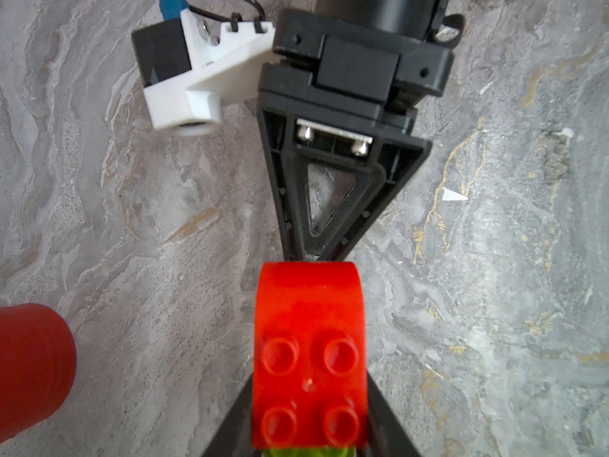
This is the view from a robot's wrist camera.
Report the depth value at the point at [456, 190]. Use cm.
about 19.1 cm
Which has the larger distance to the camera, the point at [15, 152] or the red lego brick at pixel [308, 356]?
the point at [15, 152]
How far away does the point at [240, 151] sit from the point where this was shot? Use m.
about 0.212 m
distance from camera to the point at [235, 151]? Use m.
about 0.213 m
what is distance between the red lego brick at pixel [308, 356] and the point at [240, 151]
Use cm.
about 17.6 cm
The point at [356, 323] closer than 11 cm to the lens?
yep
